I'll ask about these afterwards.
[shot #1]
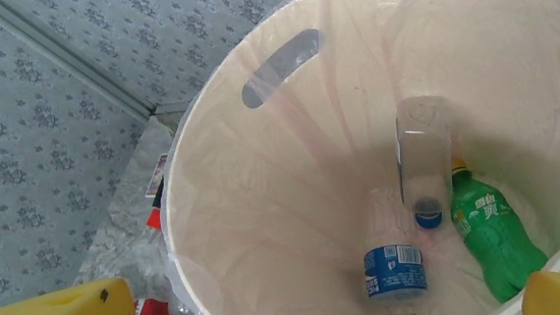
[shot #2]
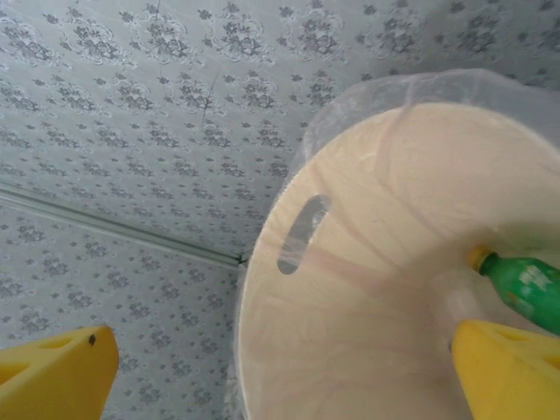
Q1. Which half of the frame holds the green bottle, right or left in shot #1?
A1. right

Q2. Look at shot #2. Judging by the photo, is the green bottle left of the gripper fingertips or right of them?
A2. right

